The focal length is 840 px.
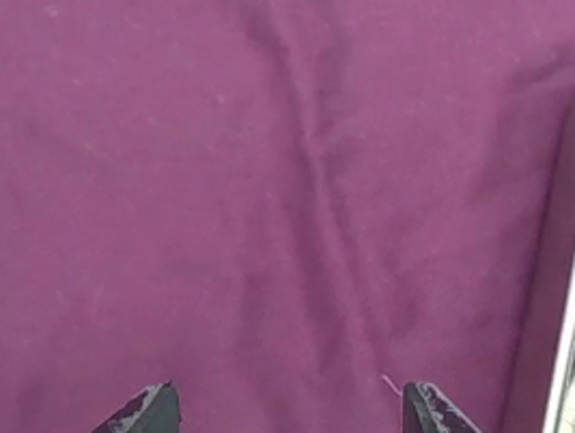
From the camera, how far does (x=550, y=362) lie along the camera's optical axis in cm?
24.9

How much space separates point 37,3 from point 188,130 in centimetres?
6.7

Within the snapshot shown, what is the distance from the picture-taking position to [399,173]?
30.2 centimetres

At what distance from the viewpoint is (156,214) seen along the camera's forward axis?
275 millimetres

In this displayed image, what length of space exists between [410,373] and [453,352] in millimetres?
18

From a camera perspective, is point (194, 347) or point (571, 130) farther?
point (571, 130)

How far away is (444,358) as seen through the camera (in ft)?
0.917

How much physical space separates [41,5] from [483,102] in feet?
0.538

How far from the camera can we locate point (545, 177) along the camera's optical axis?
318 mm

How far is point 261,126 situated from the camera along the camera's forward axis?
29.6cm

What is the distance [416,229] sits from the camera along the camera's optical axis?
29.6 centimetres

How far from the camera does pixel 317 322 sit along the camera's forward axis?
0.274 m

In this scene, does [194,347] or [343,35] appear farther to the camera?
[343,35]

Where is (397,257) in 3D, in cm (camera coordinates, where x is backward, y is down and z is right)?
(-29.0, 1.4, 3.8)

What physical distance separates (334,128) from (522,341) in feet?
0.328

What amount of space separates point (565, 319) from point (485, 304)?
4.3cm

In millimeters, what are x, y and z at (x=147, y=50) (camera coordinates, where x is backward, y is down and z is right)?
(-297, -57, -48)

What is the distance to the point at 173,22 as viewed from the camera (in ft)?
0.996

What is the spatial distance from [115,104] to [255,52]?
2.15 inches

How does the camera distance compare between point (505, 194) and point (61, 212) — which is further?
point (505, 194)

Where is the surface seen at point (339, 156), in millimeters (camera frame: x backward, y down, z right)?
(-299, -21, 19)
